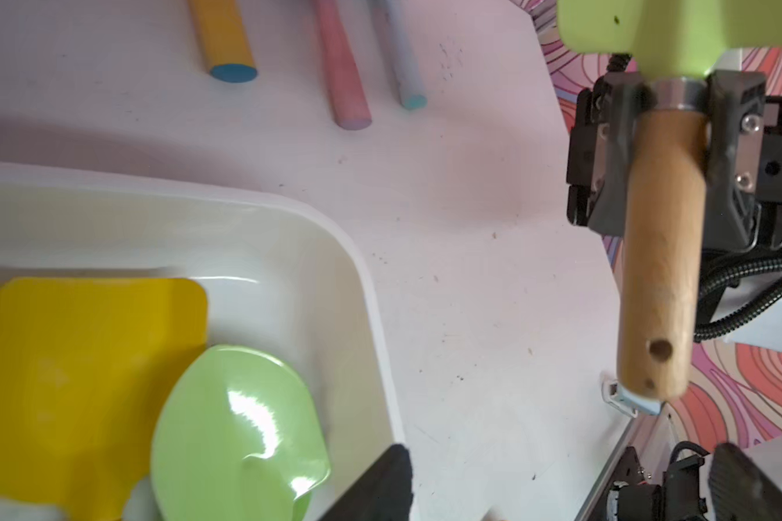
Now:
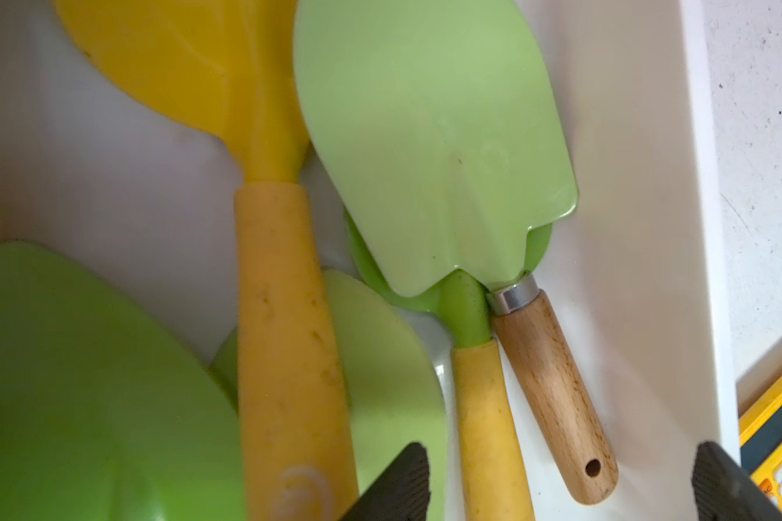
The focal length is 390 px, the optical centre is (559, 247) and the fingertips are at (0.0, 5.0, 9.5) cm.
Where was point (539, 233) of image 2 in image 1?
[302, 501]
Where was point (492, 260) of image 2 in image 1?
out of view
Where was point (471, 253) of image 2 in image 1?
out of view
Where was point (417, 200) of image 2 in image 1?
[215, 505]
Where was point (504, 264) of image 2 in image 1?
out of view
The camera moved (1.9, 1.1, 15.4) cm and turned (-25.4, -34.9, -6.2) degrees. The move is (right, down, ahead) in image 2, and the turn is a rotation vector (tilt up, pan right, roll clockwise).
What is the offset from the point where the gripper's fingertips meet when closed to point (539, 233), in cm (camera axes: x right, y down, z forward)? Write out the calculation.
In image 1: (302, 501)
Lens distortion: small
Without the rotation = (302, 501) rotated by (25.4, 34.9, 6.2) degrees = (575, 266)
Disparity in x = 575 − 539 = 36 px
Pixels from centre = 575 − 559 = 16 px
Depth = (focal length × move right − pixels from centre × move ahead) / disparity = (390 × 1.9 − 16 × 15.4) / 36 = (741 − 246.4) / 36 = 494.6 / 36 = 13.7 cm
Right of the camera = (x − centre x) × depth / focal length = (539 − 559) × 13.7 / 390 = -0.7 cm
Down from the camera = (y − centre y) × depth / focal length = (233 − 247) × 13.7 / 390 = -0.5 cm
Offset = (right, down, depth) − fingertips = (-0.7, -0.5, 13.7) − (0.0, 5.0, 9.5) = (-0.7, -5.5, 4.2) cm
Between the fingers? no
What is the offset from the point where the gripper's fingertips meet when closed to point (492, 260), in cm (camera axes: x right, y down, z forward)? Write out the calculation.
In image 1: out of view, so can't triangulate
Depth by eye ≈ 13.1 cm
Right of the camera = (x − centre x) × depth / focal length = (492 − 559) × 13.1 / 390 = -2.3 cm
Down from the camera = (y − centre y) × depth / focal length = (260 − 247) × 13.1 / 390 = 0.4 cm
Offset = (right, down, depth) − fingertips = (-2.3, 0.4, 13.1) − (0.0, 5.0, 9.5) = (-2.3, -4.6, 3.6) cm
Between the fingers? no
